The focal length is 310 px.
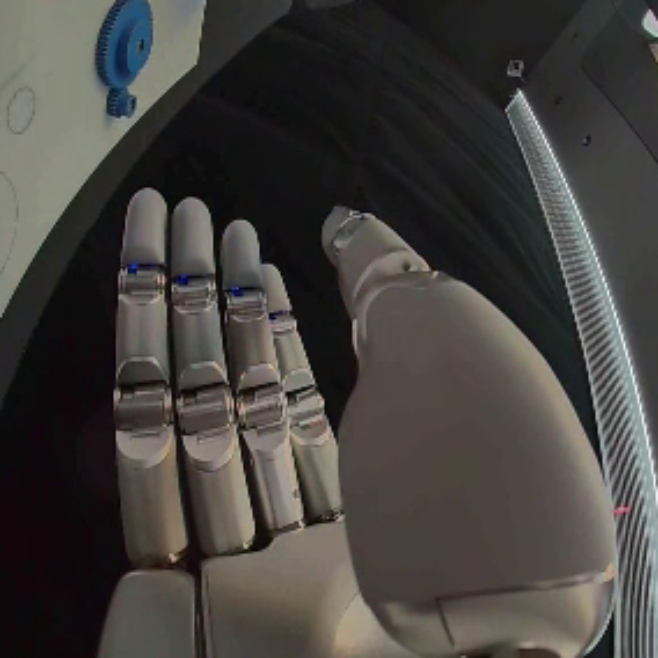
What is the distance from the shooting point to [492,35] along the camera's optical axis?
207.4cm

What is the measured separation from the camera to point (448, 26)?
2.124m

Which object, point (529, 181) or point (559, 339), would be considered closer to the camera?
point (559, 339)

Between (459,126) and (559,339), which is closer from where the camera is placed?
(559,339)

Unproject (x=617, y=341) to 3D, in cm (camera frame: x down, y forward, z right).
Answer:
(3.9, 102.1, 128.2)

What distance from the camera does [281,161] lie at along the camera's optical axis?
679 mm

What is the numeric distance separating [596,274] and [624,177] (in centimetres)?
50.4

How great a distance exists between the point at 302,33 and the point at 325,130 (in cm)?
60.8

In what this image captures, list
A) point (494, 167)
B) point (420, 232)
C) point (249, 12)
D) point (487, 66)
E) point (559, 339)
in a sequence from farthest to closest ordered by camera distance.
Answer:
point (487, 66), point (494, 167), point (559, 339), point (420, 232), point (249, 12)

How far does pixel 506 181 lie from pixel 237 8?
1.589 metres

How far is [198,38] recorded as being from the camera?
0.962ft

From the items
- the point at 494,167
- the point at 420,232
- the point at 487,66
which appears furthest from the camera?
the point at 487,66

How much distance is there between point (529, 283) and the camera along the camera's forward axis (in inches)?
42.99

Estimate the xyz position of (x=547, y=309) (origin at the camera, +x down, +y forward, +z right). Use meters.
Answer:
(-0.071, 1.107, 0.914)

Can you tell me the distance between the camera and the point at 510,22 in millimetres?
1942

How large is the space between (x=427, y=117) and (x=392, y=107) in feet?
0.822

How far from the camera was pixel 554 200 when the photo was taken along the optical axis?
62.47 inches

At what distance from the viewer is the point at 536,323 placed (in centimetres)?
99.7

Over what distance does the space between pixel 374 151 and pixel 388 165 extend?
5.5cm

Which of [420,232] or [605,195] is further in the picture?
[605,195]

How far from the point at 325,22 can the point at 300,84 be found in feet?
2.444

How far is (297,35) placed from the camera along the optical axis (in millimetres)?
1058

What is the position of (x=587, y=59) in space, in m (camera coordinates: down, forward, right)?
(-1.659, 1.492, 1.879)
